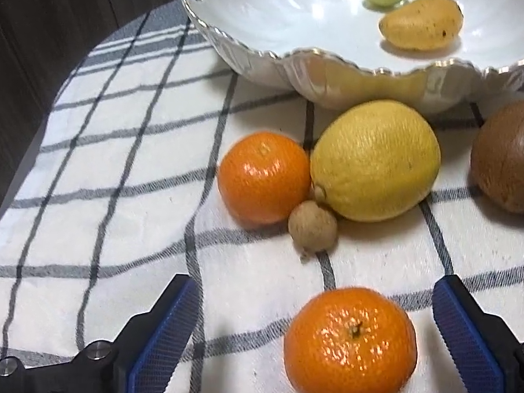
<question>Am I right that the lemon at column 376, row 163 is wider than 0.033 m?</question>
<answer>yes</answer>
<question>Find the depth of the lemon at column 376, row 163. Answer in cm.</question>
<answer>14.3 cm</answer>
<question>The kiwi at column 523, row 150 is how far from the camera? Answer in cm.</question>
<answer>15.0 cm</answer>
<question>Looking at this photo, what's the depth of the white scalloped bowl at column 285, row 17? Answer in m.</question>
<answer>0.306 m</answer>
